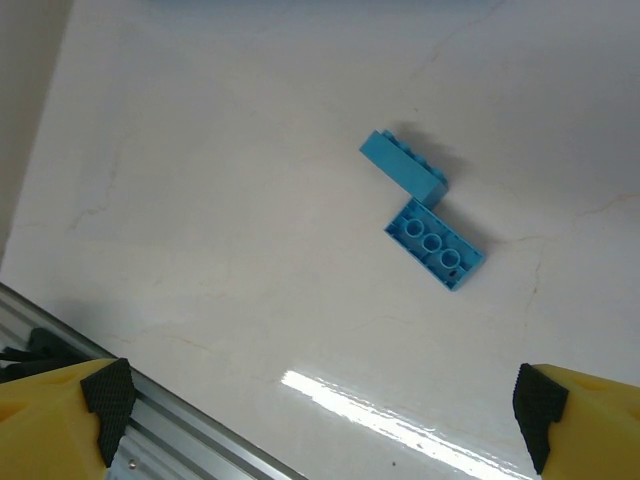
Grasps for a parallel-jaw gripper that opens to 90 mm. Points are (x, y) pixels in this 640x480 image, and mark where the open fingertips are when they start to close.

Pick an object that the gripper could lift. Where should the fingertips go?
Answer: [[378, 242], [461, 208]]

